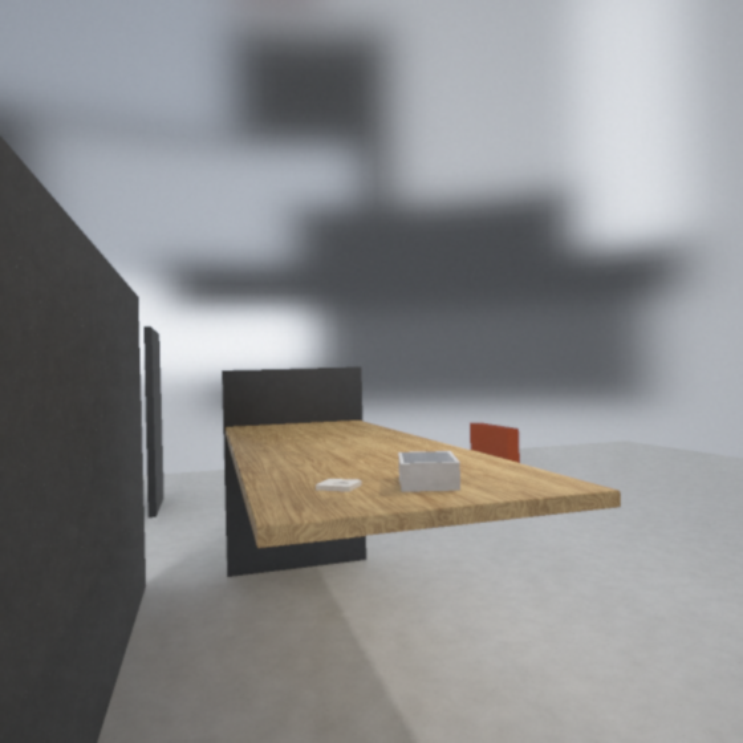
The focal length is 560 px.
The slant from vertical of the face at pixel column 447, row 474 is 0 degrees.
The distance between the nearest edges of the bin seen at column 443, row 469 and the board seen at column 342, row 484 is 7.4 cm.
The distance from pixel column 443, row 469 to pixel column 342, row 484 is 18.7 cm.
